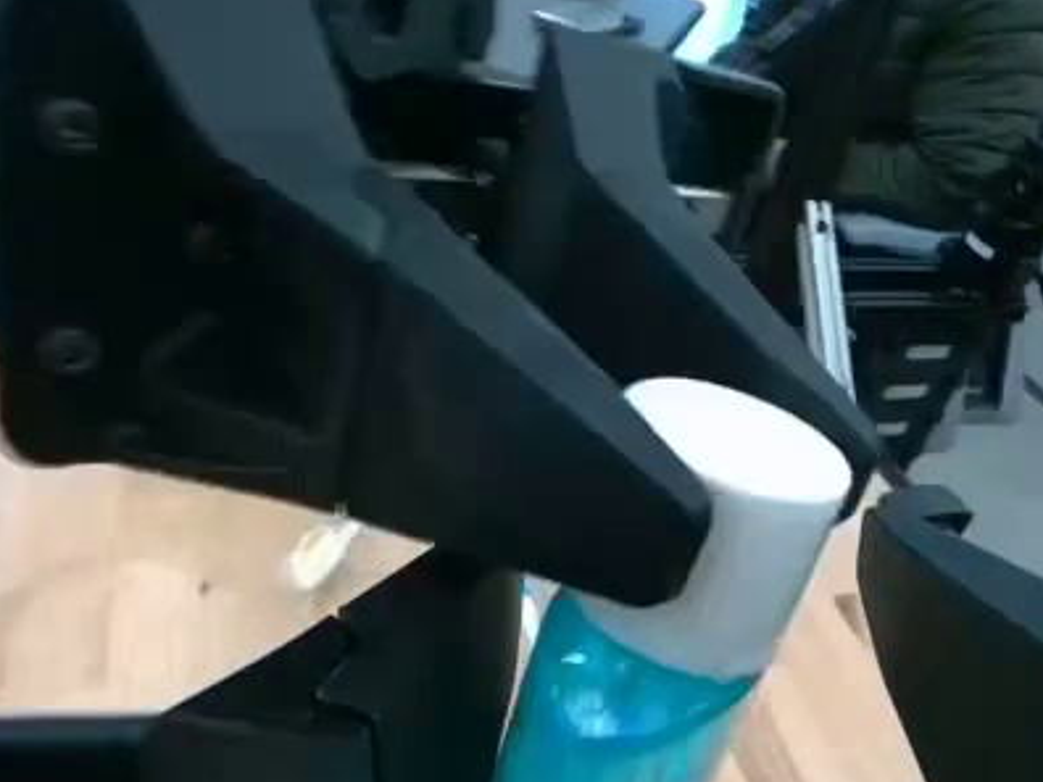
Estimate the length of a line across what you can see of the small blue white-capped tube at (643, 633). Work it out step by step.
True size: about 2.1 cm
Edges: (553, 600), (758, 676)
Size in the image = sqrt((758 - 553)^2 + (676 - 600)^2) = 219 px
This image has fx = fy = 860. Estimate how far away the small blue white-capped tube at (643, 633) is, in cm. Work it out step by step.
Distance from the camera = focal length * true size / size in the image = 860 * 2.1 / 219 = 8.2 cm
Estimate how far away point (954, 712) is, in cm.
8.3
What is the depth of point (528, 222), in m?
0.123
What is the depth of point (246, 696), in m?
0.061
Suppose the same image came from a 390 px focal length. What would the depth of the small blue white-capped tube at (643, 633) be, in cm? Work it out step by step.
Distance from the camera = focal length * true size / size in the image = 390 * 2.1 / 219 = 3.7 cm
